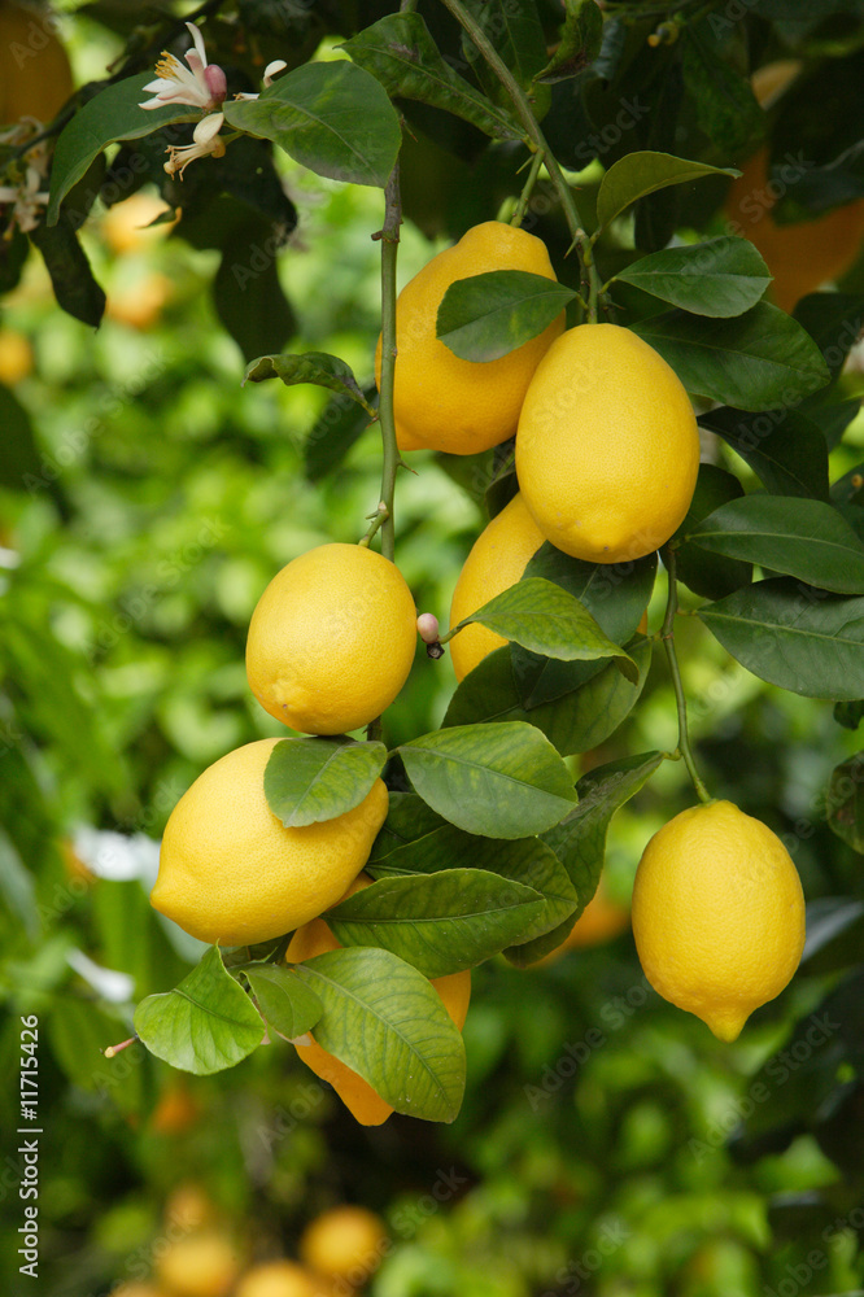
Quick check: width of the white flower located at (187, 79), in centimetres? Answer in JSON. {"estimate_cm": 3.2}
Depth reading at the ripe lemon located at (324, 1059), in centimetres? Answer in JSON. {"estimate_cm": 58.1}
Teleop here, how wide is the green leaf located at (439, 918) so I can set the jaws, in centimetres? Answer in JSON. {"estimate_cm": 3.4}
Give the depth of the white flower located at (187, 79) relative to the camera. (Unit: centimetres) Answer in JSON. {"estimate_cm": 61.3}
